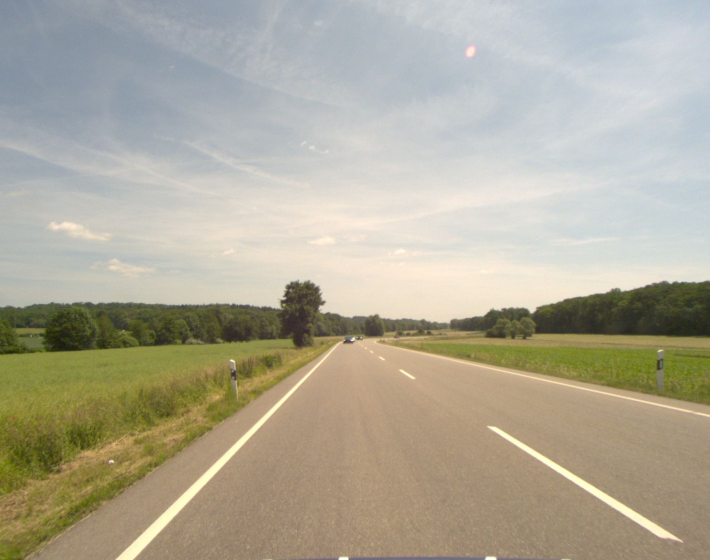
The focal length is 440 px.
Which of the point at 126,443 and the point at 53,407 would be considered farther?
the point at 53,407

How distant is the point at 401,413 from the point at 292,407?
260 centimetres

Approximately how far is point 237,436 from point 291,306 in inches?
2207

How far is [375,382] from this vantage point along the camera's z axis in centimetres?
1464

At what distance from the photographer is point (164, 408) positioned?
1050cm

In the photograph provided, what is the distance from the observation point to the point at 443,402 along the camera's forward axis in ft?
33.4

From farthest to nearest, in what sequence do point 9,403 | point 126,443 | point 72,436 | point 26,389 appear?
point 26,389 → point 9,403 → point 126,443 → point 72,436

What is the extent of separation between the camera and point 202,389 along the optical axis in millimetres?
13519

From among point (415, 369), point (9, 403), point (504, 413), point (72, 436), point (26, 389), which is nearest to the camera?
point (72, 436)

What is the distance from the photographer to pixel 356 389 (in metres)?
12.8

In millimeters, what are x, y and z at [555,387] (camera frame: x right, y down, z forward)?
(5796, 3112, 12412)

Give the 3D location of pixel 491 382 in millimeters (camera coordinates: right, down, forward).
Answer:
(4468, 3361, 14046)

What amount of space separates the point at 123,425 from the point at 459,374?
41.0ft

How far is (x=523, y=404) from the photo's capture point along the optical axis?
31.8 ft

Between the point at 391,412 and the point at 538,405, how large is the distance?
11.0 feet

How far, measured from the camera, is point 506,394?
1135cm

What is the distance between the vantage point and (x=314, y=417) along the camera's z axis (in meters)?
8.70

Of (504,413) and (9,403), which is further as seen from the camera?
(9,403)

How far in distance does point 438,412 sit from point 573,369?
1169 inches

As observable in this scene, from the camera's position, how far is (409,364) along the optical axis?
23.0m

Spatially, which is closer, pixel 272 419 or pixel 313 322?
pixel 272 419

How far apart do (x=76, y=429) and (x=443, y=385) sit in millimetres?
9867

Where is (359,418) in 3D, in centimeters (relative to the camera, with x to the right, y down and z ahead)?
(8, 276, 840)
